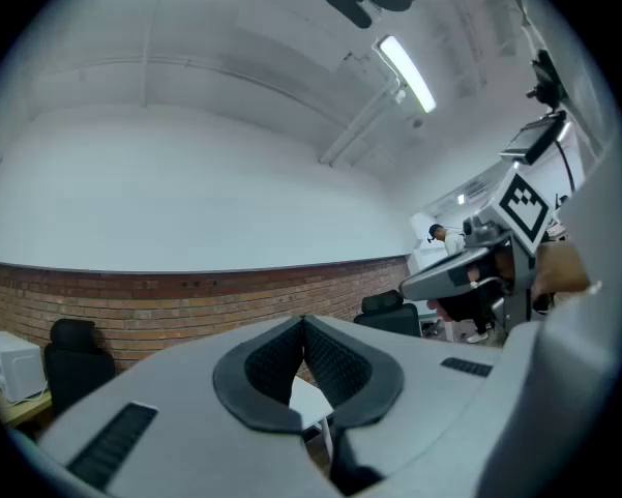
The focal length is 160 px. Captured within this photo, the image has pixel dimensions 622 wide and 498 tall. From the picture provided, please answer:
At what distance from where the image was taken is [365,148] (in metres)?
2.28

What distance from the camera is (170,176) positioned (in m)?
0.75

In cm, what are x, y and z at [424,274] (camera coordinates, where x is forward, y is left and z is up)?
(13.7, -11.4, -2.6)

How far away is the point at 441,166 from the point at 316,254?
3112 millimetres

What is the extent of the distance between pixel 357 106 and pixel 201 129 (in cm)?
186.5

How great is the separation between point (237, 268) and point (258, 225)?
0.35 metres

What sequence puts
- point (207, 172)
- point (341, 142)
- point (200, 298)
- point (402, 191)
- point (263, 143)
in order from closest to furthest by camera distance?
1. point (200, 298)
2. point (207, 172)
3. point (263, 143)
4. point (341, 142)
5. point (402, 191)

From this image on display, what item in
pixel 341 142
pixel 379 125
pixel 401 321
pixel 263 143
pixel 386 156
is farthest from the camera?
pixel 386 156

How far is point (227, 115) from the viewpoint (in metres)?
1.24

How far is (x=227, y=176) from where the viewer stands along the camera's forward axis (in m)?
1.03

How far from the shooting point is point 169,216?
70.3cm

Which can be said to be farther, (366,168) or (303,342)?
(366,168)

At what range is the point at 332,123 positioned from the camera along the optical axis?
1.75m

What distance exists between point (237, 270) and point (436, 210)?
4628 millimetres

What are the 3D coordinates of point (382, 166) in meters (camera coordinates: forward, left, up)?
(2.768, -1.449, 1.654)

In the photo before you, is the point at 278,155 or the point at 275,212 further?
the point at 278,155

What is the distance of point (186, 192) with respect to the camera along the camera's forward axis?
80.6 centimetres

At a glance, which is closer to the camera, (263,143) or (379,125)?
(263,143)

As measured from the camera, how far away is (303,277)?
1.29m

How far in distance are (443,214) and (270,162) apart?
465.5 centimetres

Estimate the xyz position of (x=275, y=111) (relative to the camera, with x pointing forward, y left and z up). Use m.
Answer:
(1.406, 0.389, 1.587)

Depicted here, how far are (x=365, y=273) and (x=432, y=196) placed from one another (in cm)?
228.8

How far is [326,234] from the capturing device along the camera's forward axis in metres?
1.45
